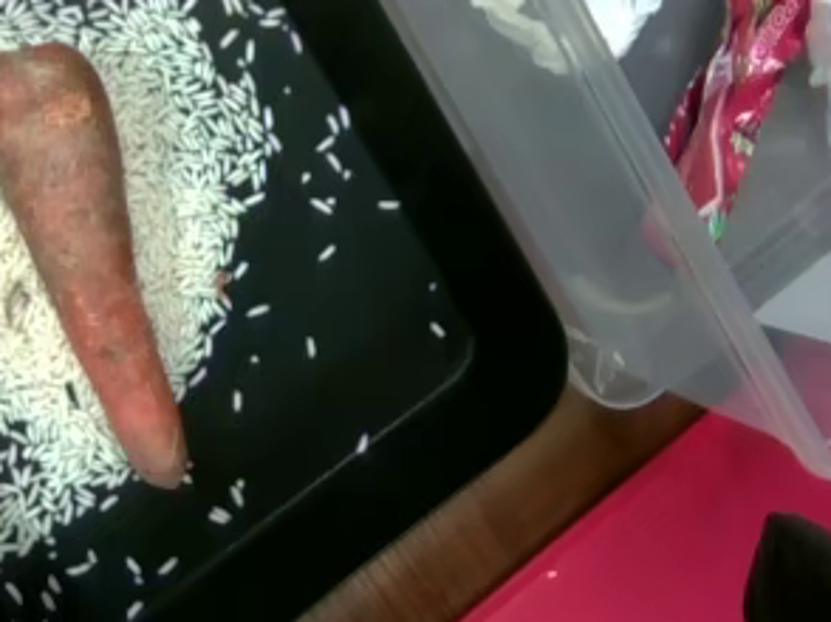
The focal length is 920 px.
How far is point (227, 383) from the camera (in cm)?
27.8
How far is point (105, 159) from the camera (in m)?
0.237
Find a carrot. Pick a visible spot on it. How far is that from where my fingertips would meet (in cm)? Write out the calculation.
Where the fingertips would meet: at (299, 562), depth ≈ 9.5 cm
Carrot: at (40, 97), depth ≈ 22.6 cm
Forward = object depth - fingertip depth = 22.6 - 9.5 = 13.1 cm
Right of the fingertips ≈ -6.5 cm
Down from the fingertips ≈ -6.8 cm
Total distance = √(forward² + right² + down²) = √(13.1² + (-6.5)² + (-6.8)²) = 16.1 cm
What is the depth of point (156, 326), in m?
0.270
